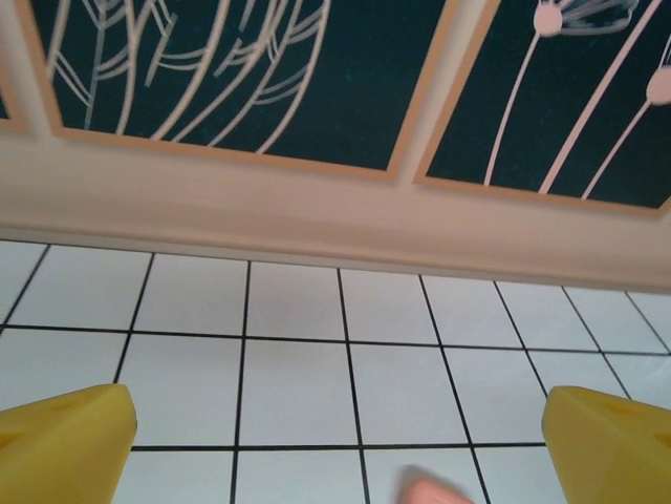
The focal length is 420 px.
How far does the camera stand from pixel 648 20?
1.133 feet

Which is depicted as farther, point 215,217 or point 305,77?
point 215,217

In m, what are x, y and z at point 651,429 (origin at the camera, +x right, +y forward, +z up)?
(0.055, 0.071, -0.030)

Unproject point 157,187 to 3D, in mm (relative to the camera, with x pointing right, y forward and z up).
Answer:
(-180, 424, 68)

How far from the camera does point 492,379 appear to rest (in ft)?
1.350

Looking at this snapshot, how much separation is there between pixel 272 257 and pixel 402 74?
0.233 meters

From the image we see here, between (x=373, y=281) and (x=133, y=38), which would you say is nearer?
(x=133, y=38)

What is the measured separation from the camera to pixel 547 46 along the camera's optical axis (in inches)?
13.93

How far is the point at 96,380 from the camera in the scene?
0.331 m

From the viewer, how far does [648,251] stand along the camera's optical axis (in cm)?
55.4

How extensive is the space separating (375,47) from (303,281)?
0.238 metres

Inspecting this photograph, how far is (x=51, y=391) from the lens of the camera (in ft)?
1.044

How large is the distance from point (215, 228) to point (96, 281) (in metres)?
0.130

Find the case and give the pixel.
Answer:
[436, 490]

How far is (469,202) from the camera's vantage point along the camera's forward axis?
0.470 m

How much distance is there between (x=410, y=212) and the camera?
473mm

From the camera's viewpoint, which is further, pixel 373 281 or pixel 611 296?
pixel 611 296

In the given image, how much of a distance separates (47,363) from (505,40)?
0.463m

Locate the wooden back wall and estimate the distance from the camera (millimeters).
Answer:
[314,226], 476 millimeters
